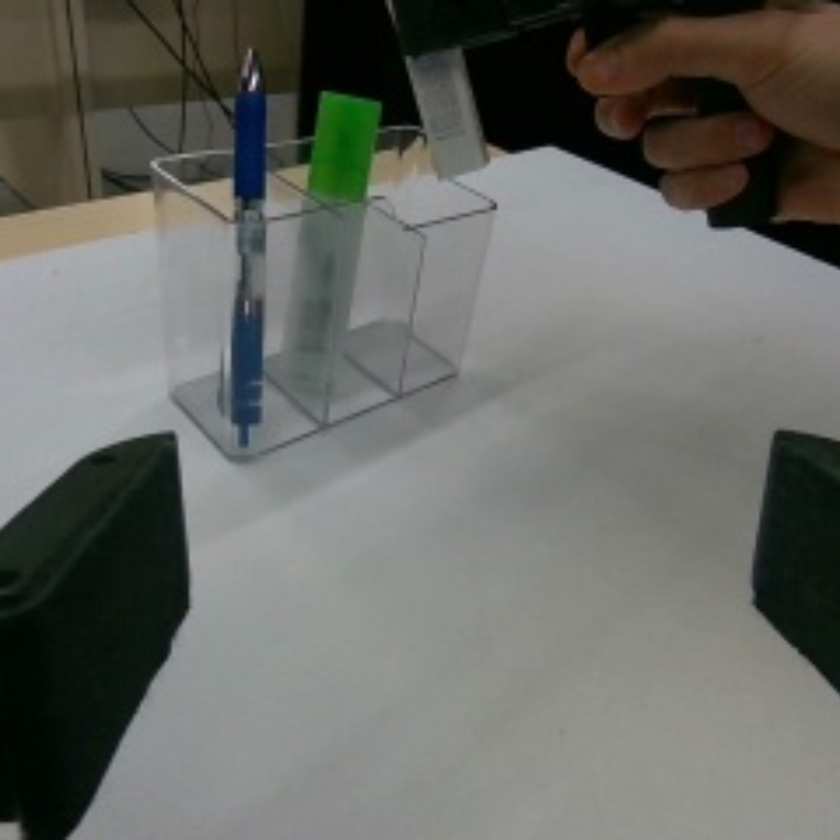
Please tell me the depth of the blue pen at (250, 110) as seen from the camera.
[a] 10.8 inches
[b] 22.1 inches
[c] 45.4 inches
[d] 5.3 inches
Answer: [a] 10.8 inches
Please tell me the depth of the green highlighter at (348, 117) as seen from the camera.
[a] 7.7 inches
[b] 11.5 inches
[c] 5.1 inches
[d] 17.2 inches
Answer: [b] 11.5 inches
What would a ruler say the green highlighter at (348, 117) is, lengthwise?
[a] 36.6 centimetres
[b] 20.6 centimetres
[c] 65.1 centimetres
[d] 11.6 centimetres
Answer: [d] 11.6 centimetres
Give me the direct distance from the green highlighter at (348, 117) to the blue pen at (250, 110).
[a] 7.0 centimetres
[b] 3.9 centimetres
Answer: [b] 3.9 centimetres
